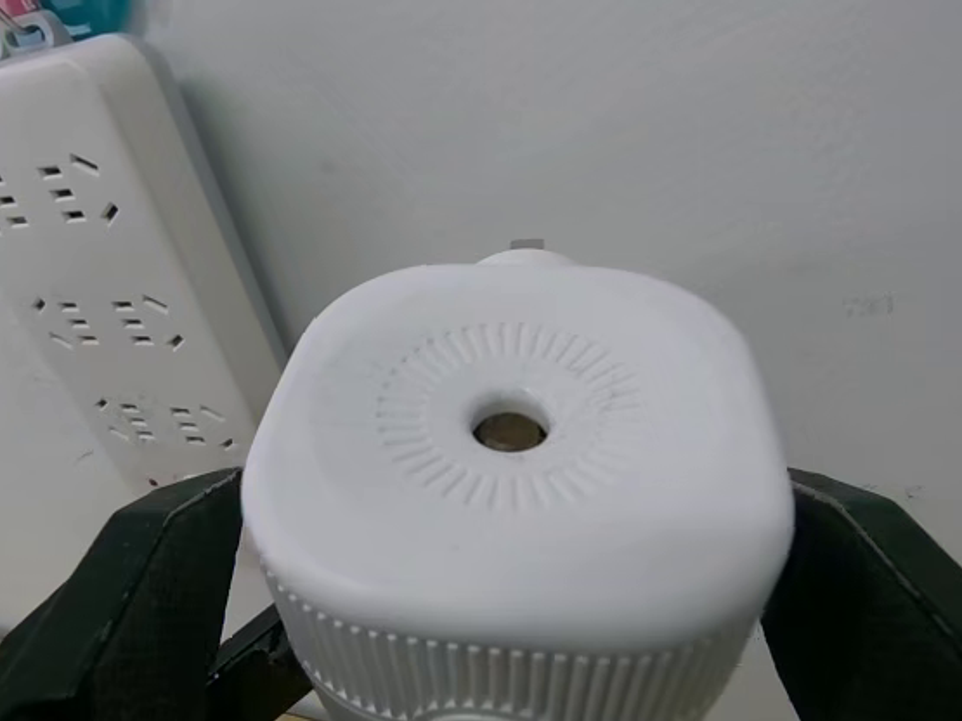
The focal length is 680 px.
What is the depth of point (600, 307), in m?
0.088
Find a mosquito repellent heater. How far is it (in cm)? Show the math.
Location: (517, 498)
Endpoints: (249, 455), (771, 583)
Size in pixels = √((771 - 249)² + (583 - 455)²) = 537 px
Real size ≈ 5.5 cm
Distance = focal length × real size / size in pixels = 680 × 5.5 / 537 = 7.0 cm
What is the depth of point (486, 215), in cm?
18.2
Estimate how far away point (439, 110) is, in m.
0.170
